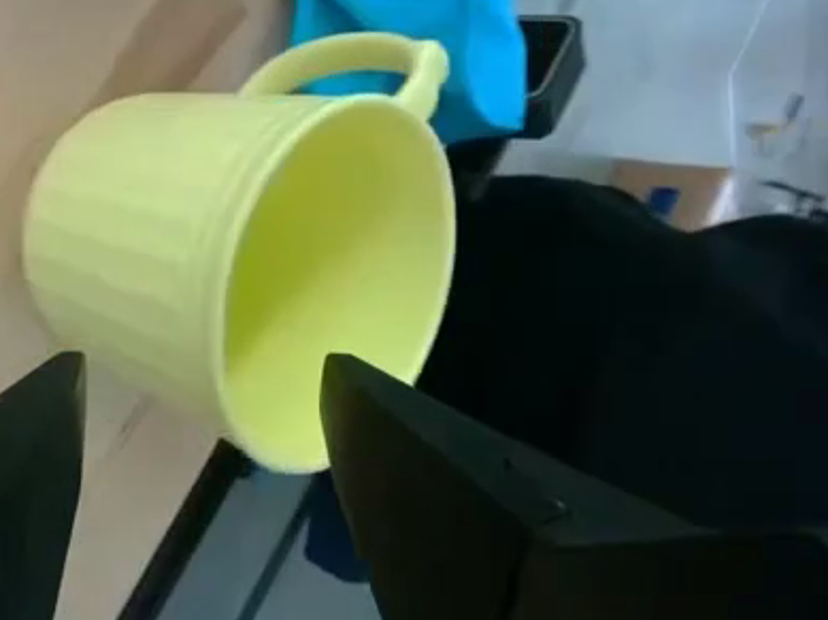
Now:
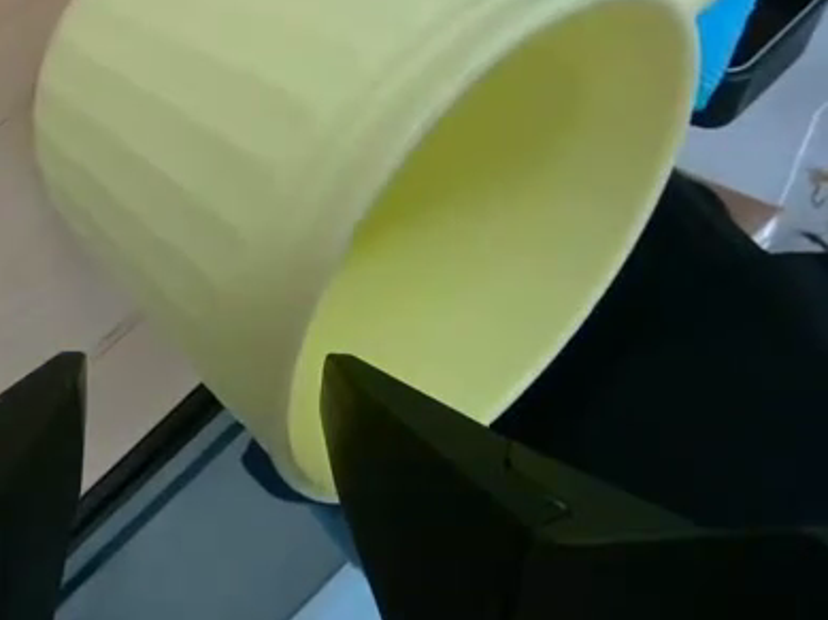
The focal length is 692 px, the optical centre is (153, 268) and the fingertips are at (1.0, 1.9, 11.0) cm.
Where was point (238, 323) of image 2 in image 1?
[188, 363]
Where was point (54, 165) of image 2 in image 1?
[44, 302]
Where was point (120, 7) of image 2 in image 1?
[63, 185]
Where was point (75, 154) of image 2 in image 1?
[53, 287]
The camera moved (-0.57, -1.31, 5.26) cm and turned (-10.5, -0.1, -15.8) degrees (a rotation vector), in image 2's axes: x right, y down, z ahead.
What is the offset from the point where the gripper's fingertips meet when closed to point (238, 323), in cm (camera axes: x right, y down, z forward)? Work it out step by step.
In image 1: (188, 363)
Lens distortion: small
Without the rotation = (188, 363) rotated by (10.5, 0.1, 15.8) degrees = (179, 243)
Shift in y = 243 - 323 = -80 px
Pixels from centre = 243 - 268 = -25 px
Depth = (focal length * move down - pixels from centre * move ahead) / shift = (692 * (-1.31) - (-25) * 5.26) / (-80) = (-906.52 - (-131.5)) / (-80) = -775.02 / (-80) = 9.7 cm
Right of the camera = (x - centre x) * depth / focal length = (238 - 153) * 9.7 / 692 = 1.2 cm
Down from the camera = (y - centre y) * depth / focal length = (323 - 268) * 9.7 / 692 = 0.8 cm
From the fingertips = (right, down, depth) - fingertips = (1.2, 0.8, 9.7) - (1.0, 1.9, 11.0) = (0.2, -1.1, -1.3) cm
Would the fingertips close on that exact spot? maybe
